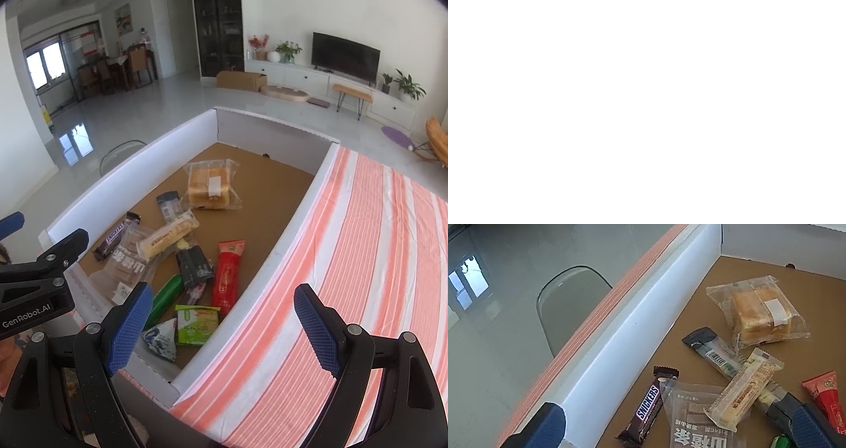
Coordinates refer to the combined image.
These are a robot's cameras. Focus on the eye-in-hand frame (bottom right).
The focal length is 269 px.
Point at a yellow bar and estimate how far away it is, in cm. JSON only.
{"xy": [745, 389], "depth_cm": 27.1}
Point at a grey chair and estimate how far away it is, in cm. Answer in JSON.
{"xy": [568, 297], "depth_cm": 73.9}
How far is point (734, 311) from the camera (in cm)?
35.3
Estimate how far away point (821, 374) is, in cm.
30.6
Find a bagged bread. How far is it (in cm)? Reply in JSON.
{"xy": [760, 312], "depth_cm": 32.8}
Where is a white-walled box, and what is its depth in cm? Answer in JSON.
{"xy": [629, 324], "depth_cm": 28.6}
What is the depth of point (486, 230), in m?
2.921
